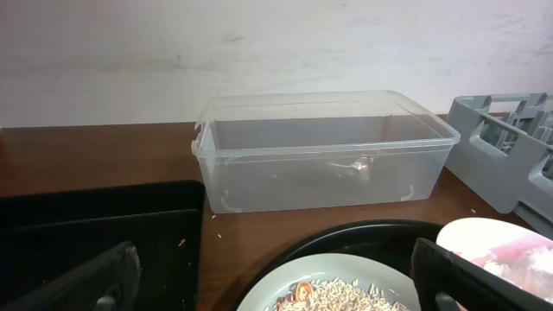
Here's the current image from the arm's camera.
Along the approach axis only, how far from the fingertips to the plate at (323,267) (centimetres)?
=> Roughly 12.7cm.
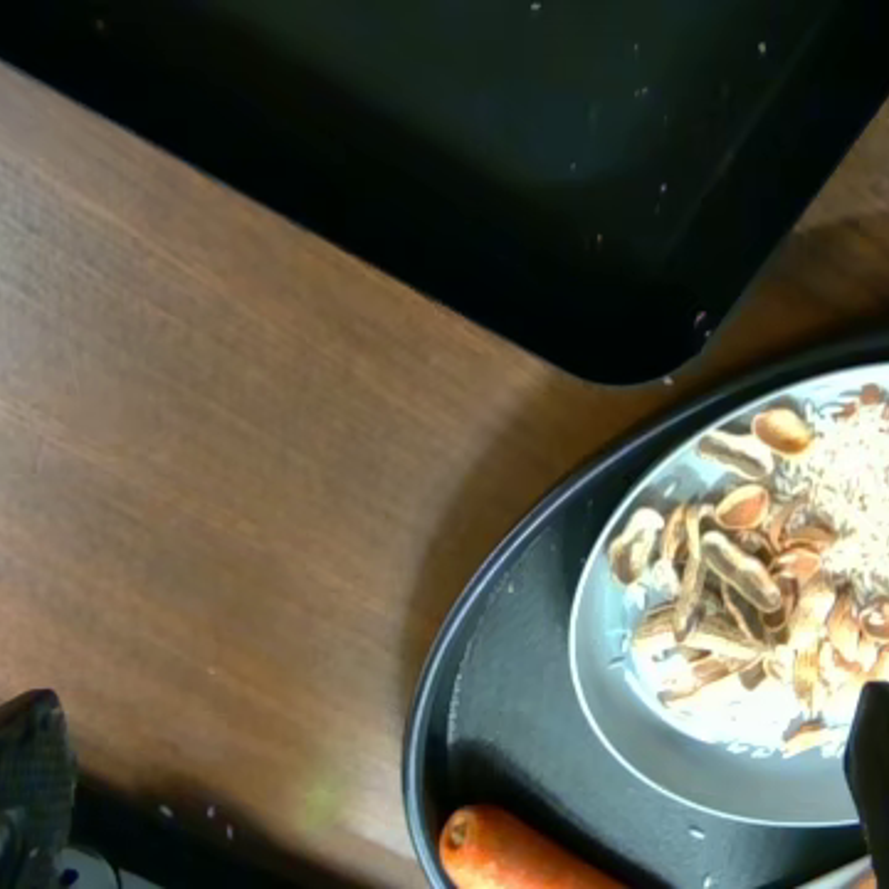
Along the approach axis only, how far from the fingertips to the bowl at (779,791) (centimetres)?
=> Roughly 15.4cm.
